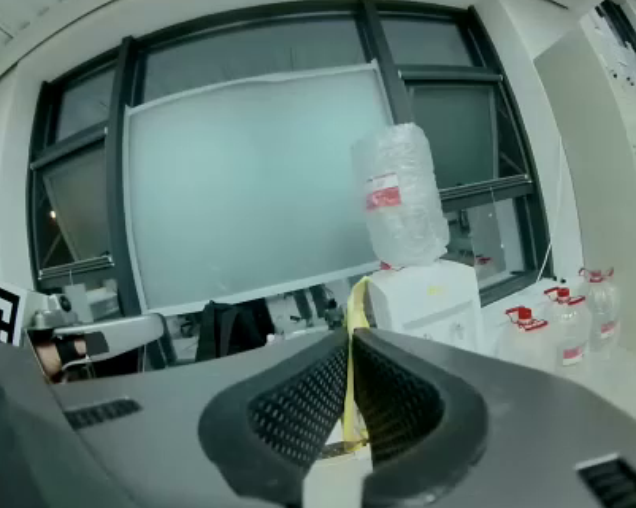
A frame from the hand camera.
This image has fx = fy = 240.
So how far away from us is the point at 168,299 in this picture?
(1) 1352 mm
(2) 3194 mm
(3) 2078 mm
(1)
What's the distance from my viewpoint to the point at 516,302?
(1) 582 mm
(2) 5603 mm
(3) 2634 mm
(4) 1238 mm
(4)
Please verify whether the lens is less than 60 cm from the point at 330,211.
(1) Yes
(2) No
(2)
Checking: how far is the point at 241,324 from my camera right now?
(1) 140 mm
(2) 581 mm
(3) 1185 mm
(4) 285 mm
(3)
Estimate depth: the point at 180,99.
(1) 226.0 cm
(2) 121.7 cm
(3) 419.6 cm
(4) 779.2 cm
(2)
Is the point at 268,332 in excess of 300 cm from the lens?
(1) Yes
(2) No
(2)
